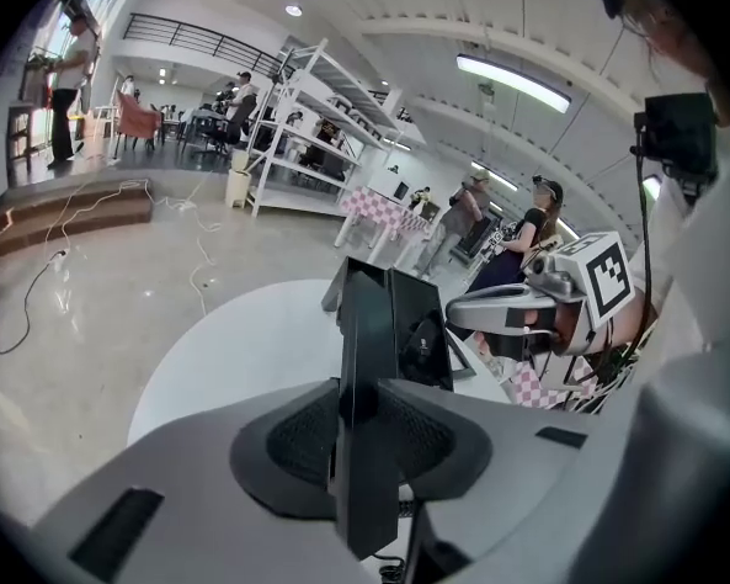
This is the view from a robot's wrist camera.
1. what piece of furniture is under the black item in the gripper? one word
Table
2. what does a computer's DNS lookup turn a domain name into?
An IP address
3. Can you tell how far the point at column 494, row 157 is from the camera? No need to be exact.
129 inches.
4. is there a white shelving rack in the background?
Yes, there's a white shelving rack behind the work area.
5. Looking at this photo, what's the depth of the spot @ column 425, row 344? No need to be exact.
7 inches.
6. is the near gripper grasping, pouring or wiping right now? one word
Grasping
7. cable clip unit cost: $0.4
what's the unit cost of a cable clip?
A cable clip costs $0.4 per unit.
